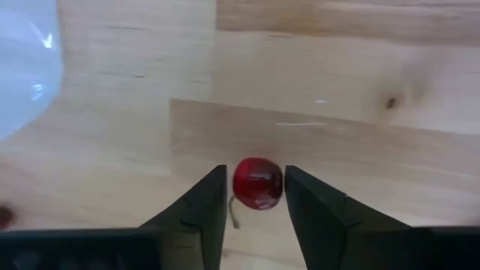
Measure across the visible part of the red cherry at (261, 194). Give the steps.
Actual span ≈ 2.0 cm
Opposite edges: (232, 190), (279, 198)
Apparent span = √((279 - 232)² + (198 - 190)²) = 48 px
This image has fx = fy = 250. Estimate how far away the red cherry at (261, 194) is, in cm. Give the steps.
Distance = focal length × actual span / apparent span = 250 × 2.0 / 48 = 10.4 cm
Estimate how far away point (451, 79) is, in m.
0.089
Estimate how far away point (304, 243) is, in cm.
8.5
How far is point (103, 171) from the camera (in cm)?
13.2
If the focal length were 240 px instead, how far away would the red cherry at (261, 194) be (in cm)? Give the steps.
Distance = focal length × actual span / apparent span = 240 × 2.0 / 48 = 10.0 cm
